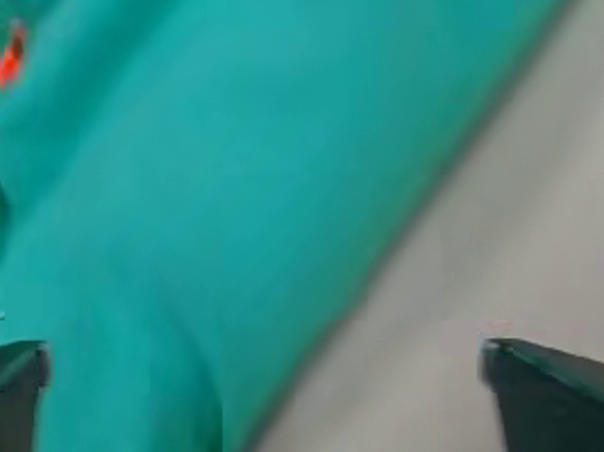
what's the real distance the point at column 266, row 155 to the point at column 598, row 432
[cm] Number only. 7.4
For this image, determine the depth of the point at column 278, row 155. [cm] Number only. 13.8
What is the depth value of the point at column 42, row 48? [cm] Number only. 17.9
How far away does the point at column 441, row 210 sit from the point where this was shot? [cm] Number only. 13.6
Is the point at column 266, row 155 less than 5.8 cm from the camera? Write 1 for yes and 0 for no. 0
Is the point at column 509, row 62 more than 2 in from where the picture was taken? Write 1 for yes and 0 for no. 1
